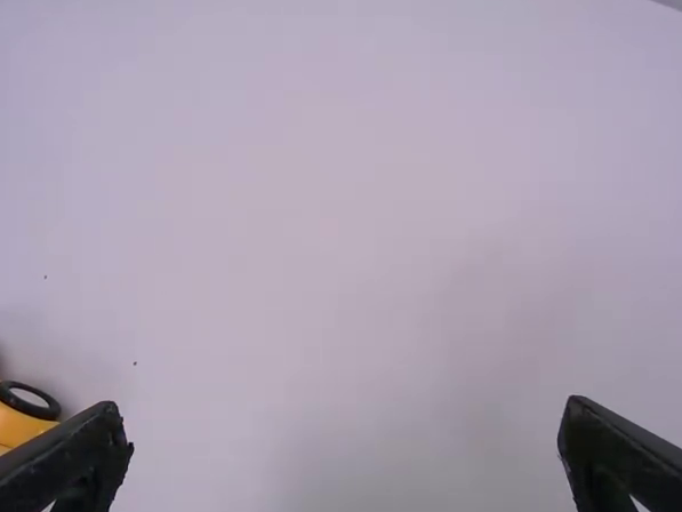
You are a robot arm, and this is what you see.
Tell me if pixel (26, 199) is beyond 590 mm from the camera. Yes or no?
no
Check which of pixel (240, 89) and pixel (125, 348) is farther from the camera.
pixel (240, 89)
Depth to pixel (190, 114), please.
253 mm
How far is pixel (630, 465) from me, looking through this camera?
72 mm
